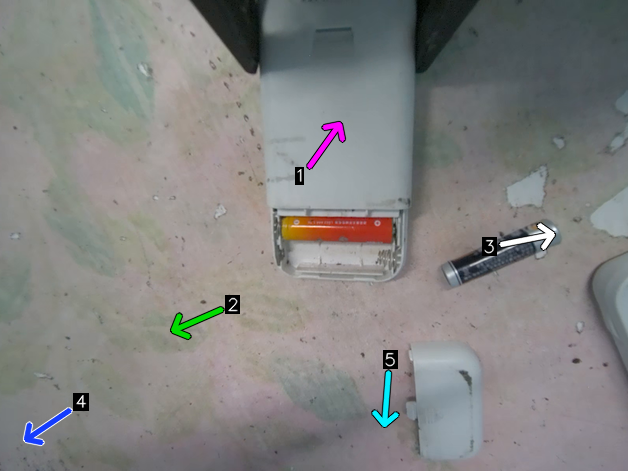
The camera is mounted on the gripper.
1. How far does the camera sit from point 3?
Somewhere near 3.6 in.
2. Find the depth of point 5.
Estimated at 5.1 in.
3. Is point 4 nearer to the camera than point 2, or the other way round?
I'd say point 2.
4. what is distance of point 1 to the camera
I'd say 3.3 in.
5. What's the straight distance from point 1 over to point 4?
Roughly 9.5 in.
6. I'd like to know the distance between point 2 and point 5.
~4.3 in
